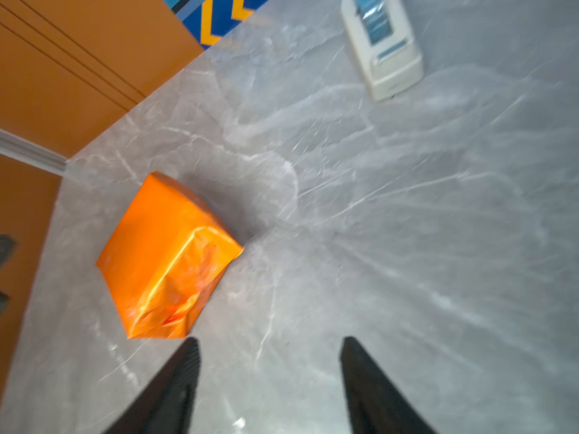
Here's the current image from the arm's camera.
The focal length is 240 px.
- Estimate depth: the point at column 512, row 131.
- 217 mm
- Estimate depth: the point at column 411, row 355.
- 203 mm
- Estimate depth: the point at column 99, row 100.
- 576 mm
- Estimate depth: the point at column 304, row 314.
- 247 mm
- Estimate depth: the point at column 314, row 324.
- 240 mm
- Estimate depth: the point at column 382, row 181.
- 251 mm
